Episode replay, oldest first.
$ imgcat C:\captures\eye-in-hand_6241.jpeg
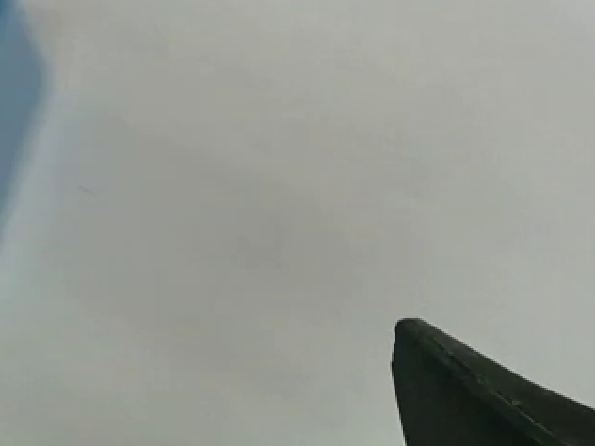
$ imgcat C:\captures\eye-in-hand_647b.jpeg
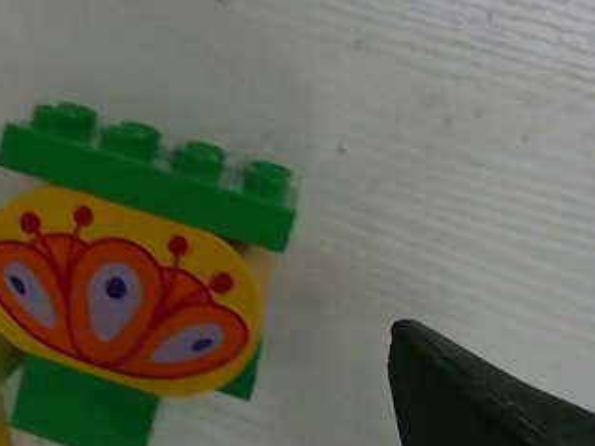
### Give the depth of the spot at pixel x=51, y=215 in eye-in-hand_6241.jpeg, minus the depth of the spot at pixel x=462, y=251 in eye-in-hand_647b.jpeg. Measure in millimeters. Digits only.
198

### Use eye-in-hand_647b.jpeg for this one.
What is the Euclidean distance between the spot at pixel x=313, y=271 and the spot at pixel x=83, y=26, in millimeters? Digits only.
81

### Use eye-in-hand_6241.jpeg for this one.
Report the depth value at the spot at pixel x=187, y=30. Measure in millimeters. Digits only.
430

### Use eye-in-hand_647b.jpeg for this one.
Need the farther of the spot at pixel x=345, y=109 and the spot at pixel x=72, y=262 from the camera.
spot at pixel x=345, y=109

